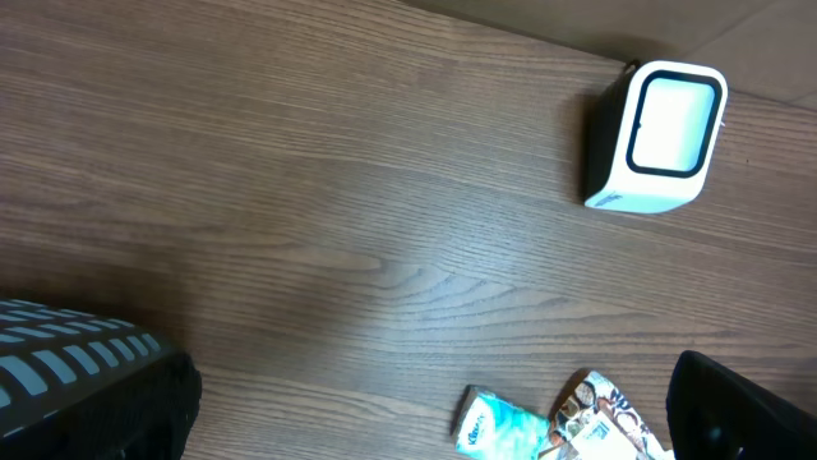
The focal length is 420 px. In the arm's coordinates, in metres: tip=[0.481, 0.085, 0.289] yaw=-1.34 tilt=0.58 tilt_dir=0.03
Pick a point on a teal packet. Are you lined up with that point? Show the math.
Teal packet: pixel (501, 433)
Going straight down, the gripper lands at: (367, 301)
Error right in the image ≈ 0.118 m
Error up in the image ≈ -0.112 m
Image right, in the arm's axes = (cos(yaw), sin(yaw)) = (cos(-1.34), sin(-1.34)) = (0.229, -0.973)
Image up, in the arm's axes = (-sin(yaw), cos(yaw)) = (0.973, 0.229)
Move = error right * image right + error up * image up = 0.118 * (0.229, -0.973) + (-0.112) * (0.973, 0.229) = (-0.082, -0.140) m
New position = tip + move = (0.481, 0.085) + (-0.082, -0.140) = (0.399, -0.055) m
Distance to move = sqrt((-0.082)^2 + (-0.140)^2) = 0.162 m
Lined up (within 0.02 m)? 0.162 >= 0.02, so no
